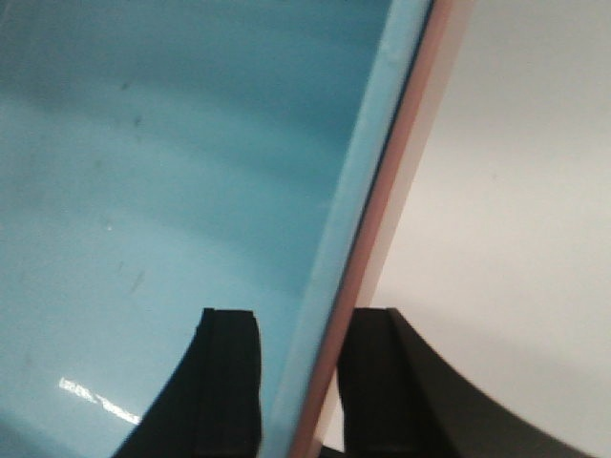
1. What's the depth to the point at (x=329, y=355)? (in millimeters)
91 millimetres.
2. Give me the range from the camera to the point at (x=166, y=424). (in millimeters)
73 millimetres.
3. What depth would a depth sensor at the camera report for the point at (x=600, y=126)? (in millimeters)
283 millimetres.
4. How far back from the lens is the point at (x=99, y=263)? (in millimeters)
206 millimetres.
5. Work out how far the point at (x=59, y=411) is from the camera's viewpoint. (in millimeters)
202 millimetres.
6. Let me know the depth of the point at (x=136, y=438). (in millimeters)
70 millimetres.
